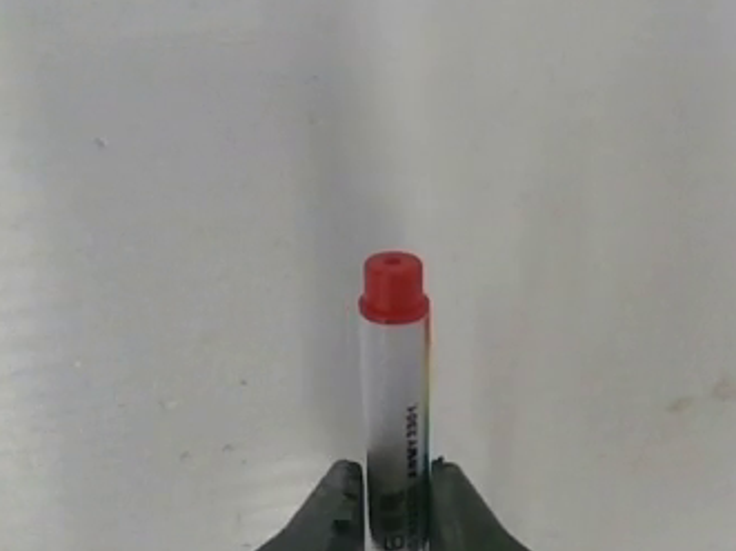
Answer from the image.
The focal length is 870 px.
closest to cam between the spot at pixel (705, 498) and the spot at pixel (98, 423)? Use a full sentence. Of the two, the spot at pixel (705, 498) and the spot at pixel (98, 423), the one nearest the camera is the spot at pixel (98, 423).
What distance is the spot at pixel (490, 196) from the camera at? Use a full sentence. The camera is separated from the spot at pixel (490, 196) by 19.1 centimetres.
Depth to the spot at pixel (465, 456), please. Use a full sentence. The spot at pixel (465, 456) lies at roughly 20.0 centimetres from the camera.
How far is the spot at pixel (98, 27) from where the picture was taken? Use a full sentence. Looking through the camera, the spot at pixel (98, 27) is about 17.3 centimetres away.
